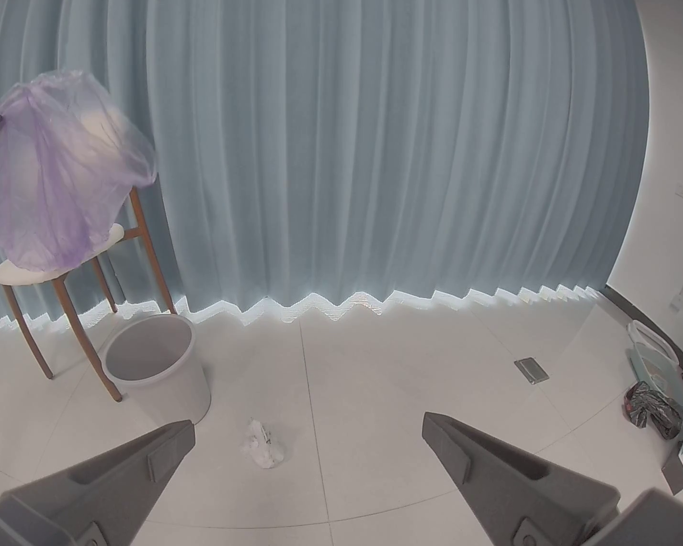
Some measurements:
Estimate the distance from the camera to the point at [462, 332]. Round it.

around 93 centimeters

How far away from the viewer does the point at [517, 396] sit? Round it.

around 66 centimeters

Say the depth of the point at [243, 208]. Round it.

around 78 centimeters

Camera distance of the point at [518, 210]? Round it.

around 99 centimeters

What's the distance from my viewpoint to the point at [203, 492]? Round it.

around 36 centimeters

What's the z-distance of the point at [483, 116] from the camera? Round it.

around 78 centimeters

Report the depth value at the point at [334, 295]. Round it.

around 98 centimeters

